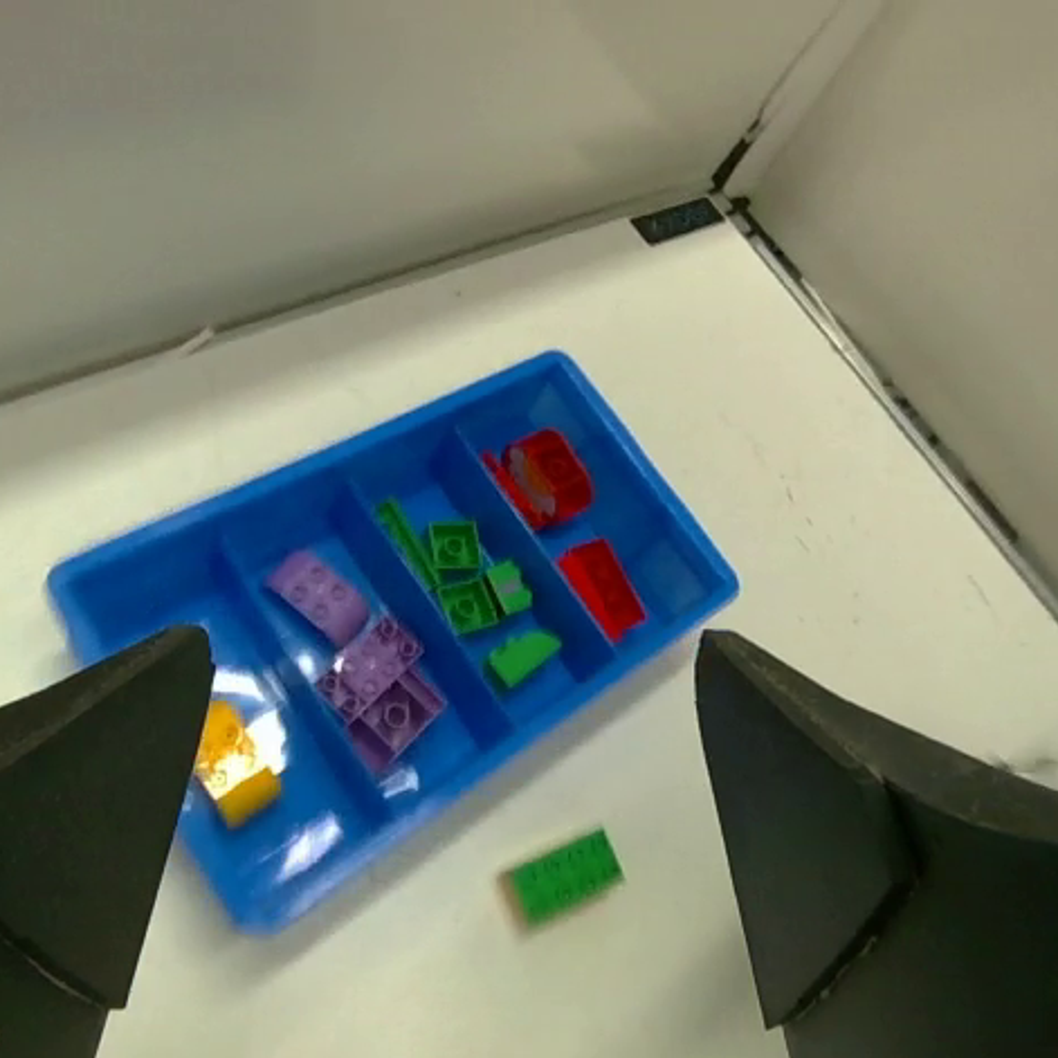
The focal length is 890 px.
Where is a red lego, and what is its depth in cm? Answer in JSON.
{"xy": [594, 571], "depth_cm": 58.0}
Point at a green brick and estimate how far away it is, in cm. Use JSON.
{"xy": [578, 870], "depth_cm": 49.4}
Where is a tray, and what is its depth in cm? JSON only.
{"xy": [198, 562], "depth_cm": 48.9}
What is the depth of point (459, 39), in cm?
50.4
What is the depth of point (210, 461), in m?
0.56
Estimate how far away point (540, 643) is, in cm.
53.6
